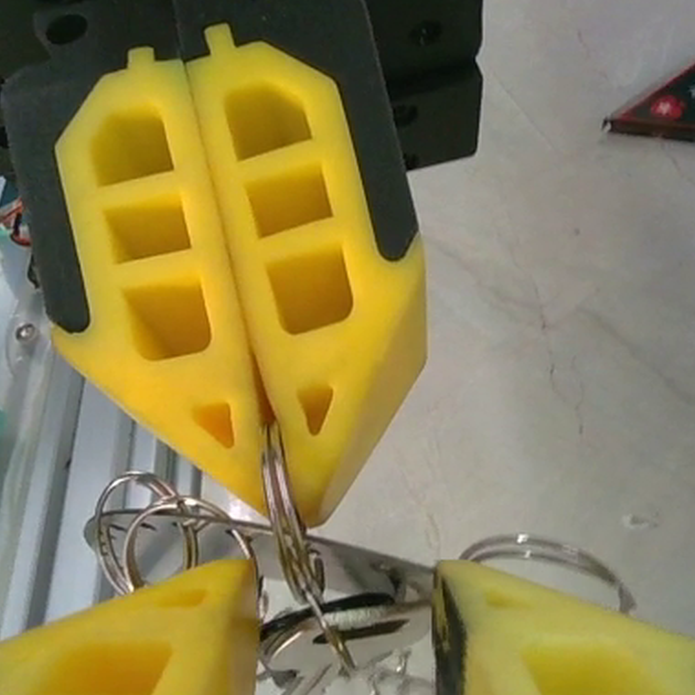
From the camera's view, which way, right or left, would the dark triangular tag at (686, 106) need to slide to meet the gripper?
Left
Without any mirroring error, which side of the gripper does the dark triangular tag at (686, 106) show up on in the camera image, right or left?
Right
